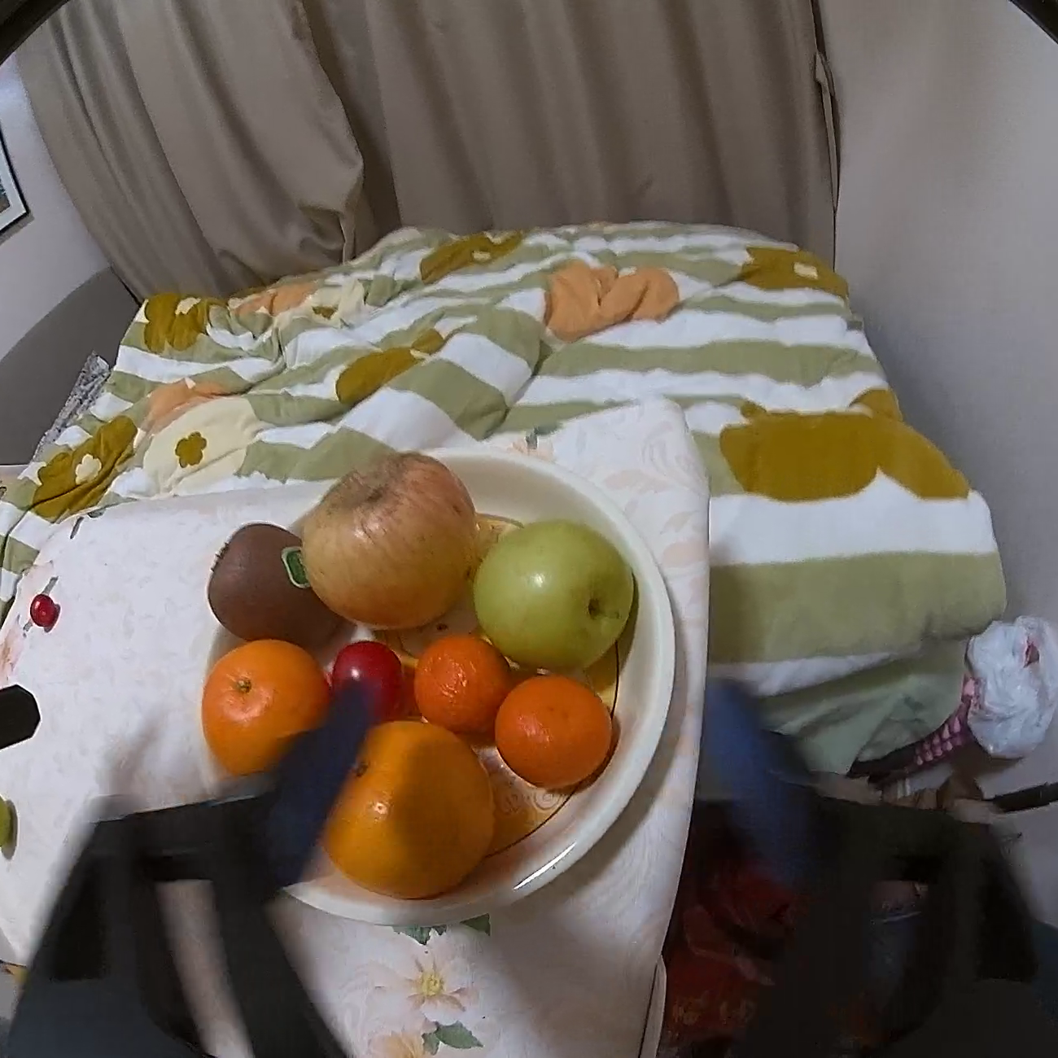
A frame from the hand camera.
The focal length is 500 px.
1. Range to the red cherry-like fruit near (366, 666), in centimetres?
I'd say 17.2 cm.
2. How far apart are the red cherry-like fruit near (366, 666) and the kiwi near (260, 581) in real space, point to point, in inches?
2.3 in or so.
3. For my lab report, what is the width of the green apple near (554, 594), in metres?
roughly 0.053 m
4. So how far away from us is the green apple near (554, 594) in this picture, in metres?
It's 0.157 m away.
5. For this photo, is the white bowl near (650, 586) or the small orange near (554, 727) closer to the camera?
The small orange sits closer.
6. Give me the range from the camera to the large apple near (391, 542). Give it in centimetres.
About 16.6 cm.
